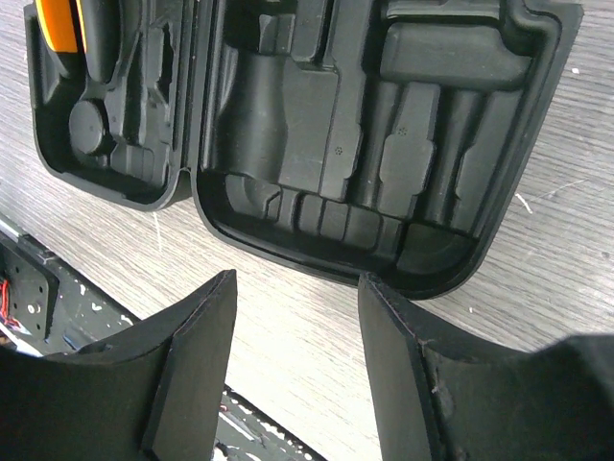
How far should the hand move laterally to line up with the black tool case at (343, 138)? 2.0 centimetres to the right
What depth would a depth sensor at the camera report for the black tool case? Approx. 16.0 centimetres
